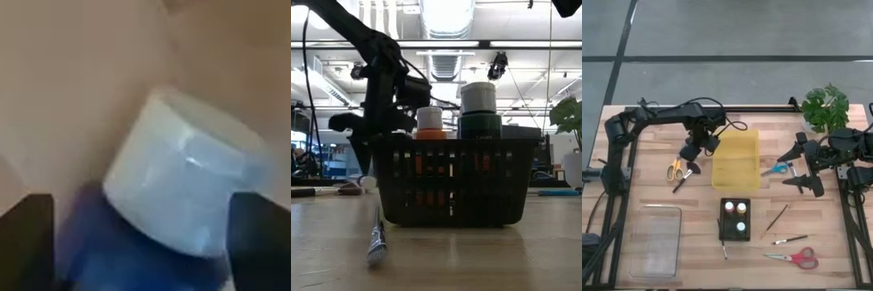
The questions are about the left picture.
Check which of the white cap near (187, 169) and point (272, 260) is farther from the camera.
white cap near (187, 169)
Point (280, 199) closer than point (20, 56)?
No
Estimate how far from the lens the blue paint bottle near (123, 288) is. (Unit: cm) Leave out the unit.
11.7
